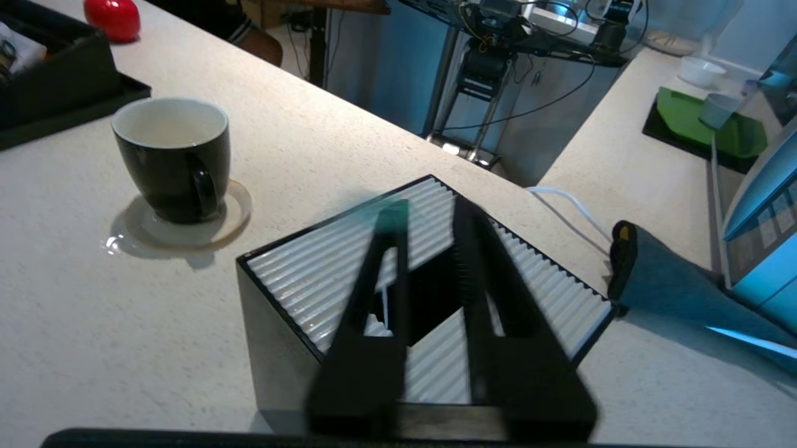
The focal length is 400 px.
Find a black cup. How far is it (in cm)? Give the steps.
Location: (170, 129)
Opposite edges: (168, 97), (176, 222)
Size in pixels = sqrt((176 - 168)^2 + (222 - 97)^2) = 125 px
True size ≈ 11.9 cm
Distance from the camera = focal length * true size / size in pixels = 400 * 11.9 / 125 = 38.1 cm
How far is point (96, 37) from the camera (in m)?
0.460
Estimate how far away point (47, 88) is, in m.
0.436
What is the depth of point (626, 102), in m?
0.743
